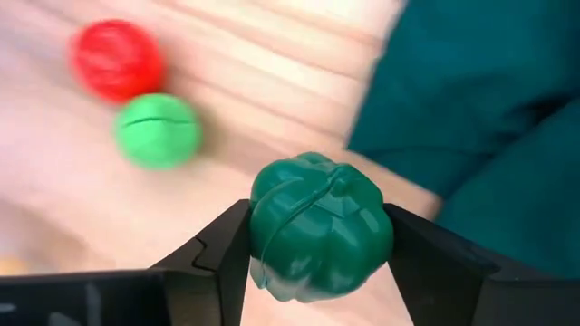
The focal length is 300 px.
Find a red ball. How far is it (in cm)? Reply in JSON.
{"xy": [118, 59], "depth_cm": 17.9}
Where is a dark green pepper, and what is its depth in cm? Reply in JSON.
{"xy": [321, 226], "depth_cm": 8.1}
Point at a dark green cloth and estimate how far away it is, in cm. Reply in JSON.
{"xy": [468, 123], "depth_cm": 16.3}
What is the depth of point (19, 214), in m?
0.254
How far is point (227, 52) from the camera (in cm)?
20.8
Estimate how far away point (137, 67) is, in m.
0.181
